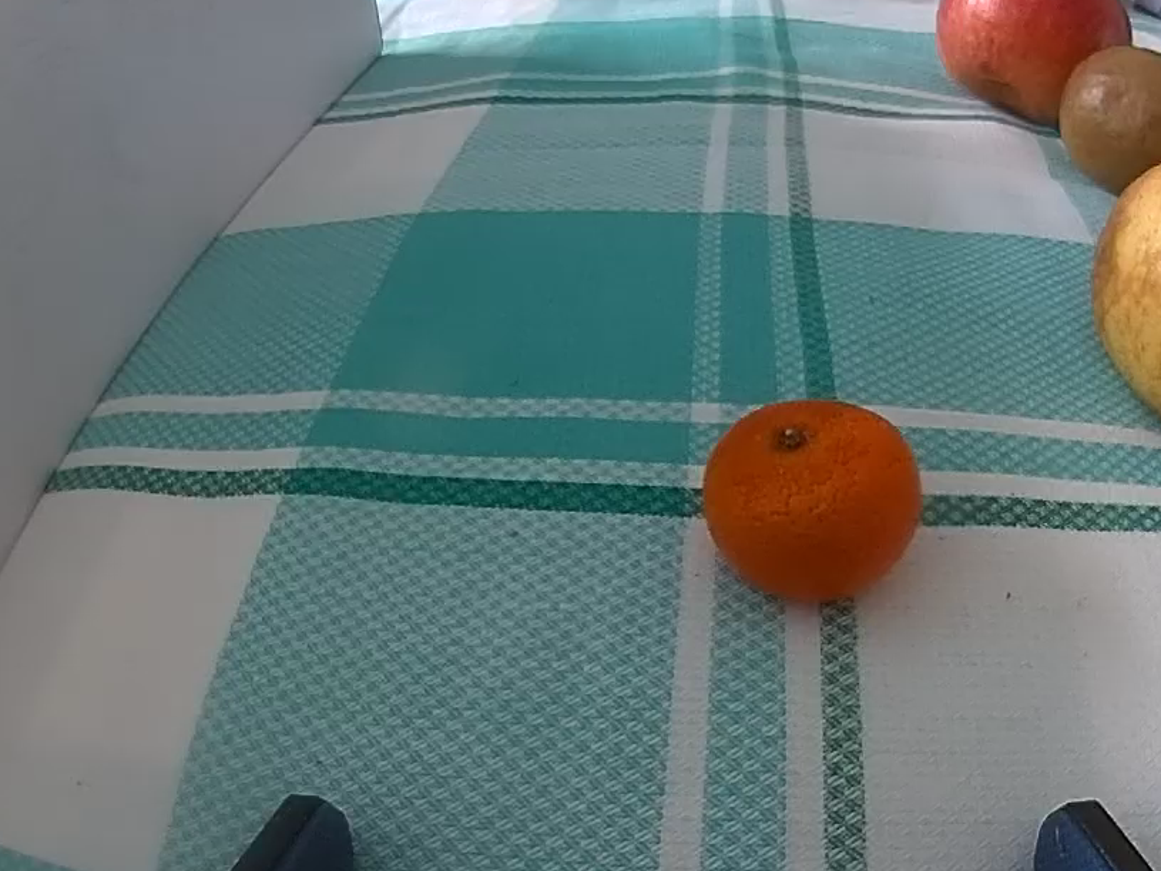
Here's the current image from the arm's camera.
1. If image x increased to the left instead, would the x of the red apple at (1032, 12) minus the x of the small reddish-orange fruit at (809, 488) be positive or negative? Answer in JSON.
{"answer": "negative"}
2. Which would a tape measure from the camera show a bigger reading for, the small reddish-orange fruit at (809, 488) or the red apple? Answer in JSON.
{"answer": "the red apple"}
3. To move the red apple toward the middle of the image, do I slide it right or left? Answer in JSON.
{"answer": "left"}
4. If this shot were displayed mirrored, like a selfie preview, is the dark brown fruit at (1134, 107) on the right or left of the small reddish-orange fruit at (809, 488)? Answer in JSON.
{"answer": "left"}
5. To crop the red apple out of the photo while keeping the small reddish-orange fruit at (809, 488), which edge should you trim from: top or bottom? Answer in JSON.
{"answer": "top"}
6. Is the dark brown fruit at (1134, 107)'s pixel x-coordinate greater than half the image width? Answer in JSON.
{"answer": "yes"}
